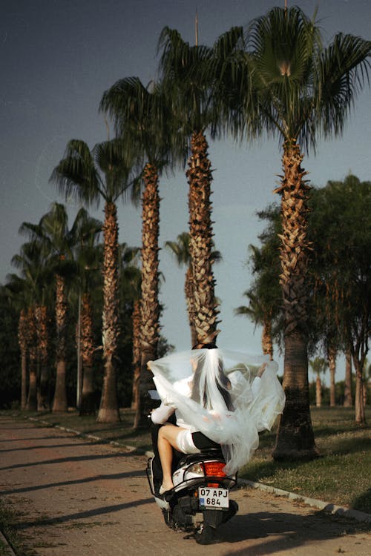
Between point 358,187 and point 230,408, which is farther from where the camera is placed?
point 358,187

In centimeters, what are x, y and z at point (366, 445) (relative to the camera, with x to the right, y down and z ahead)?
(417, 384, 1745)

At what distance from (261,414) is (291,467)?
626 centimetres

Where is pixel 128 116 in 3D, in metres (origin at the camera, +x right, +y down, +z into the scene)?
(-1.90, -5.44, 25.50)

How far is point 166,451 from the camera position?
8.00 meters

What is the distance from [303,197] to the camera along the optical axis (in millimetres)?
15977

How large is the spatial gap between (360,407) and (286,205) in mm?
13314

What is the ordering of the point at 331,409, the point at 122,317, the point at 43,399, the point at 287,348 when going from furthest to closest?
the point at 122,317 > the point at 43,399 > the point at 331,409 > the point at 287,348

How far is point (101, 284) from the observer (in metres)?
68.3

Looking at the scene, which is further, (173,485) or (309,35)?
(309,35)

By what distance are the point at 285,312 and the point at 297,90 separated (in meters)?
4.66

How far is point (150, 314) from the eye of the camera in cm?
2675

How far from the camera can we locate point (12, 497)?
11.5m

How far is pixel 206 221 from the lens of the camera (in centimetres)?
2050

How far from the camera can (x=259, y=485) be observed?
12.3 m

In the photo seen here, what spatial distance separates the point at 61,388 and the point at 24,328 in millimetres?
22561

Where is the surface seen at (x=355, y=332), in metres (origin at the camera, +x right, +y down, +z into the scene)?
(6.93, 2.23, 31.06)

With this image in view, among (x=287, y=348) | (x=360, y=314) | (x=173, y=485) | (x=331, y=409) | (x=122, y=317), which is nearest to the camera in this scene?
(x=173, y=485)

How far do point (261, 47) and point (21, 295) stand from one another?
5318cm

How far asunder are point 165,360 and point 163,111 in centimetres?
1698

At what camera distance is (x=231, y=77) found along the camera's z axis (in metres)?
17.0

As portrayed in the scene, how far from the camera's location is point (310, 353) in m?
33.4

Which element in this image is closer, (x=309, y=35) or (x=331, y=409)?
(x=309, y=35)
